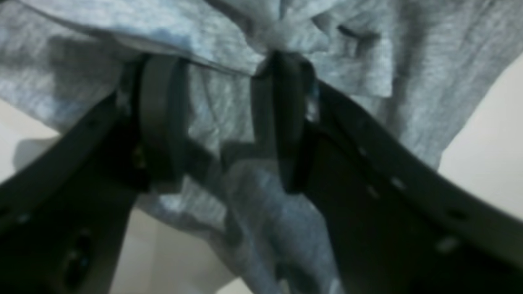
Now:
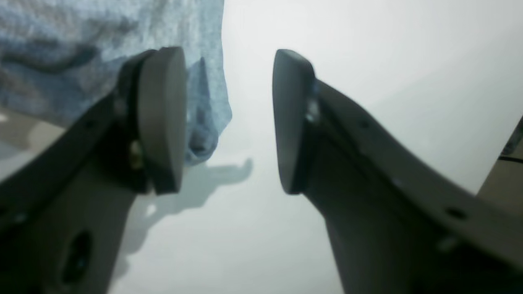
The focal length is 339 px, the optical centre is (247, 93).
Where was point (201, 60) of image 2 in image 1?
hidden
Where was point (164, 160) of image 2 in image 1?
on the gripper
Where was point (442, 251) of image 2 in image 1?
on the gripper
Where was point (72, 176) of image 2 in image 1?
on the gripper
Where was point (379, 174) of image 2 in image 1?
on the gripper
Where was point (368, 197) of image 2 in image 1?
on the gripper
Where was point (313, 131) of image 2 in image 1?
on the gripper
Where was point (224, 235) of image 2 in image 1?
out of view
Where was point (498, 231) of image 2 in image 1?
on the gripper
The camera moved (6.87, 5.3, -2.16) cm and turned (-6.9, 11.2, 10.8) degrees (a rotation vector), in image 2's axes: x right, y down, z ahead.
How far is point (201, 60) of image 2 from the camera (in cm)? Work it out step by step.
Match in image 1: hidden, so can't triangulate
Depth: about 18.2 cm
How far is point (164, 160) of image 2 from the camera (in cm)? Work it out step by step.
Match in image 1: it moves with the camera, so can't triangulate
Depth: about 8.6 cm
